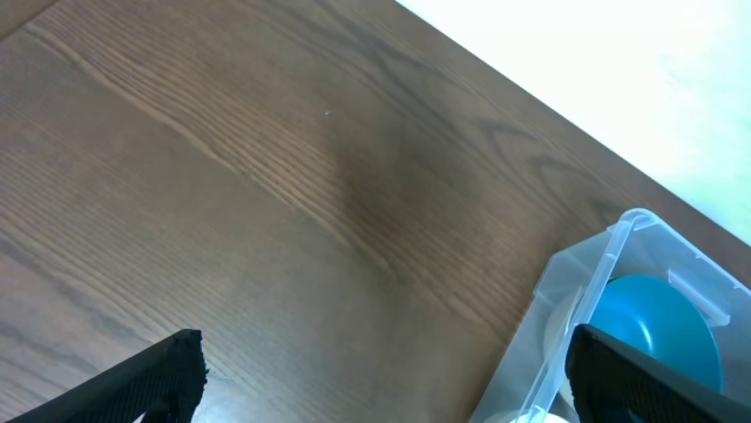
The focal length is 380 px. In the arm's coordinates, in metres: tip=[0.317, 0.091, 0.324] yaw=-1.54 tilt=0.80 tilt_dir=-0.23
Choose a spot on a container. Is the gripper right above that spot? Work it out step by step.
Container: at (640, 247)
Spot straight below the gripper: (297, 336)
Error right in the picture ≈ 0.349 m
Error up in the picture ≈ 0.092 m
Picture right, in the arm's axes = (cos(yaw), sin(yaw)) = (cos(-1.54), sin(-1.54)) = (0.031, -1.000)
Picture up, in the arm's axes = (-sin(yaw), cos(yaw)) = (1.000, 0.031)
Move = error right * picture right + error up * picture up = 0.349 * (0.031, -1.000) + 0.092 * (1.000, 0.031) = (0.103, -0.346) m
Target = tip + move = (0.317, 0.091) + (0.103, -0.346) = (0.420, -0.255) m
Distance to move = sqrt(0.103^2 + (-0.346)^2) = 0.361 m
Lined up (within 0.02 m)? 0.361 >= 0.02, so no
